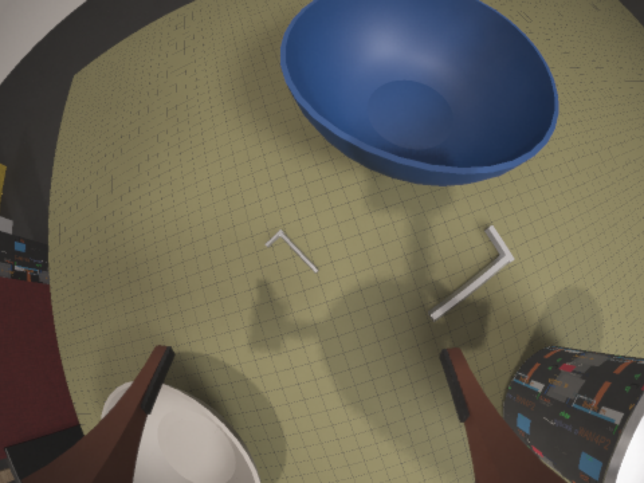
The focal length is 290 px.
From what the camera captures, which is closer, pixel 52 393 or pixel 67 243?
pixel 67 243

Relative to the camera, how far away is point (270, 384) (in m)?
0.169

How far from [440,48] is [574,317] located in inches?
9.15

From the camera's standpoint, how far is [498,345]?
0.158 meters

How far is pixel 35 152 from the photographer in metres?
1.387

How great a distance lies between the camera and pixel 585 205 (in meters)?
0.168

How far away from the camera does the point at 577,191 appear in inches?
6.75

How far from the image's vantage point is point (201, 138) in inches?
8.35

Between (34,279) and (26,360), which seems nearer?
(26,360)

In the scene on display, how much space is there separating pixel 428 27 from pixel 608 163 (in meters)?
0.210

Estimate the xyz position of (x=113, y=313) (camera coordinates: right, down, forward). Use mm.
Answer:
(-171, 58, 190)

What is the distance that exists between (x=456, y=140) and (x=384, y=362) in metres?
0.159

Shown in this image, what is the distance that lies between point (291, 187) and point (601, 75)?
39.4cm

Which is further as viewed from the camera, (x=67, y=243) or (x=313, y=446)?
(x=67, y=243)

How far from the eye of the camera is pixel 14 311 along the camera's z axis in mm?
705

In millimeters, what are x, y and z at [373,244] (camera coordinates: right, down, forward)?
(32, 2, 181)

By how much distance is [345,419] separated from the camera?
160 mm
